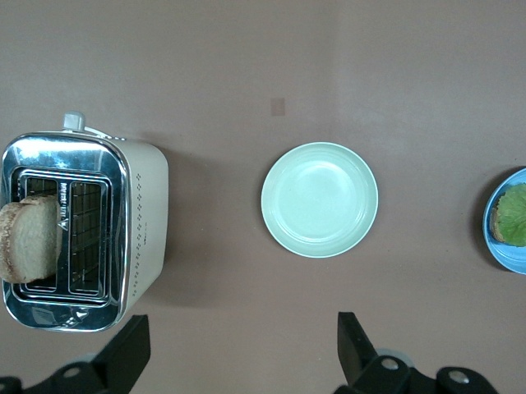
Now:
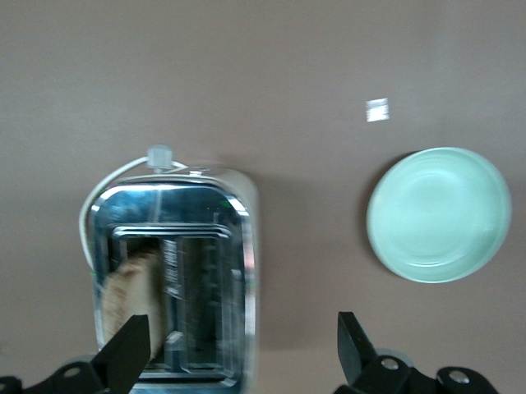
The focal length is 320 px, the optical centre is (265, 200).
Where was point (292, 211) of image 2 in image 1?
[200, 185]
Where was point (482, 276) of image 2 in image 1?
[359, 257]
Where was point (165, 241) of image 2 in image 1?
[60, 184]
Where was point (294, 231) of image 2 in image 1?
[201, 203]
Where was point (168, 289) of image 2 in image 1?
[59, 223]
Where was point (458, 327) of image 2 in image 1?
[337, 299]
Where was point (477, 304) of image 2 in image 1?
[353, 282]
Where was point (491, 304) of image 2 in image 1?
[365, 283]
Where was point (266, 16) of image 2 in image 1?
[189, 18]
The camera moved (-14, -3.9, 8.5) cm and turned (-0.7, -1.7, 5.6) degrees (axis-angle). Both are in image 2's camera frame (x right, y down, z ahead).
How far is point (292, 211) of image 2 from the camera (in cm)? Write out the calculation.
Match in image 1: (200, 185)
Lens distortion: small
Without the rotation = (200, 185) rotated by (0.7, 1.7, -5.6) degrees = (208, 187)
Shift in x = 208 - 292 = -84 px
Pixels from centre = 208 - 265 = -57 px
Depth = (focal length * move right - pixels from centre * move ahead) / shift = (320 * (-14) - (-57) * 8.5) / (-84) = (-4480 - (-484.5)) / (-84) = -3995.5 / (-84) = 47.6 cm
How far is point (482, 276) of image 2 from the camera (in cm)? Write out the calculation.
Match in image 1: (359, 257)
Lens distortion: small
Without the rotation = (359, 257) rotated by (0.7, 1.7, -5.6) degrees = (374, 244)
Shift in x = 374 - 482 = -108 px
Pixels from centre = 374 - 265 = 109 px
Depth = (focal length * move right - pixels from centre * move ahead) / shift = (320 * (-14) - 109 * 8.5) / (-108) = (-4480 - 926.5) / (-108) = -5406.5 / (-108) = 50.1 cm
